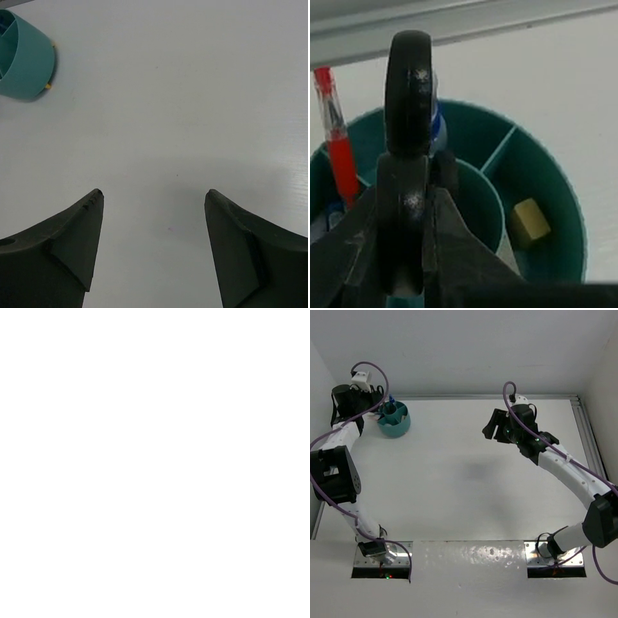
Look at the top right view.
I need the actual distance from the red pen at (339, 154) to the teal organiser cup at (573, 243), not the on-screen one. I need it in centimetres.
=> 12.5
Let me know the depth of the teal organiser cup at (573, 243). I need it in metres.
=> 0.267
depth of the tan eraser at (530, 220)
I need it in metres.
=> 0.295
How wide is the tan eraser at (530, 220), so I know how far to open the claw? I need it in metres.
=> 0.022
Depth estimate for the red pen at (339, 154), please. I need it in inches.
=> 9.9
